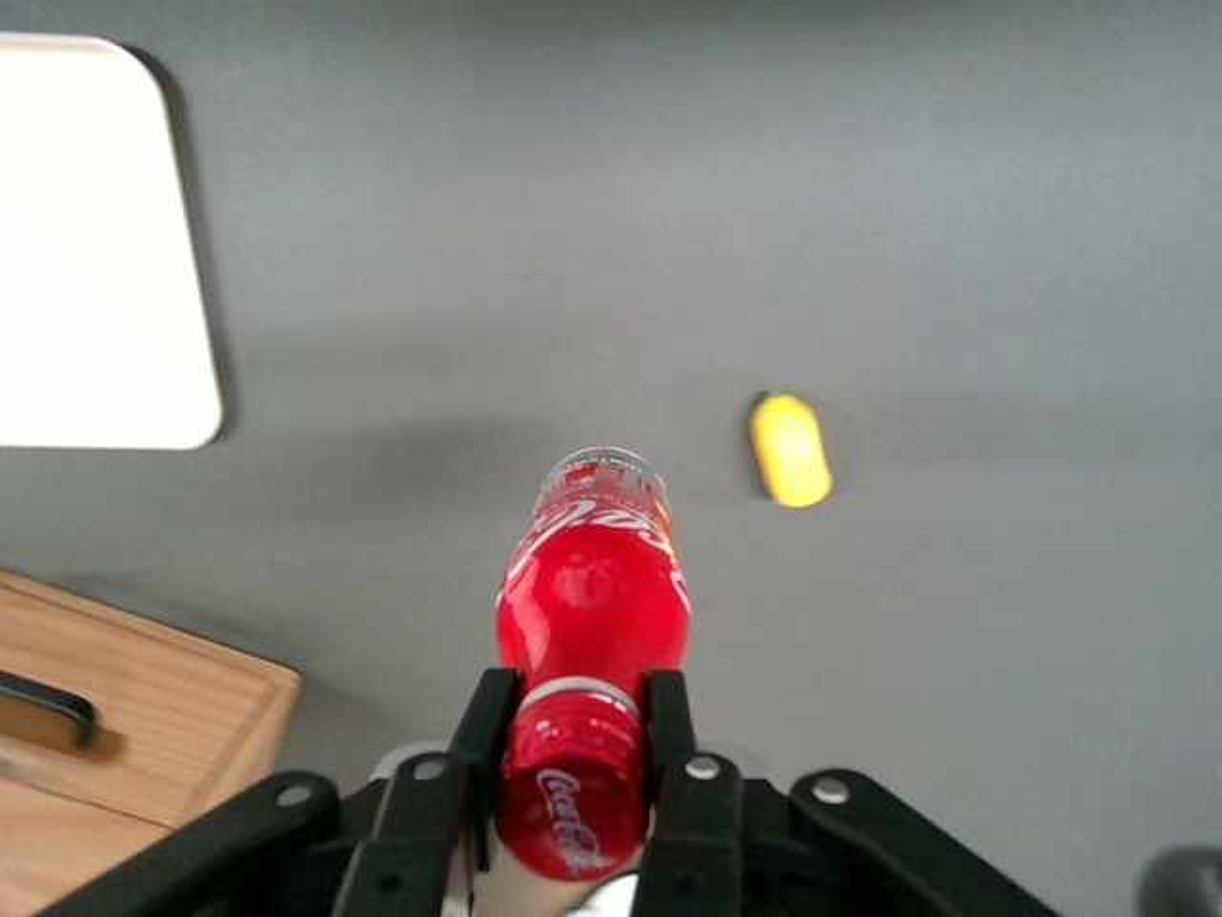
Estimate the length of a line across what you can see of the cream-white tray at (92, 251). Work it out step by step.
Physical span ≈ 27.0 cm
Edges: (112, 44), (112, 447)
Span in the image = 447 − 44 = 403 px
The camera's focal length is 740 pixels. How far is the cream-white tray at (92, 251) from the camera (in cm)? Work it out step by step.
Depth = focal length × physical span / span in the image = 740 × 27.0 / 403 = 49.6 cm
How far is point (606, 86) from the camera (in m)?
0.459
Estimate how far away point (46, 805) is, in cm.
45.1
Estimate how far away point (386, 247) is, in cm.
49.3
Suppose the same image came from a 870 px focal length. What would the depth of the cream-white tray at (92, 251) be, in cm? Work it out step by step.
Depth = focal length × physical span / span in the image = 870 × 27.0 / 403 = 58.3 cm
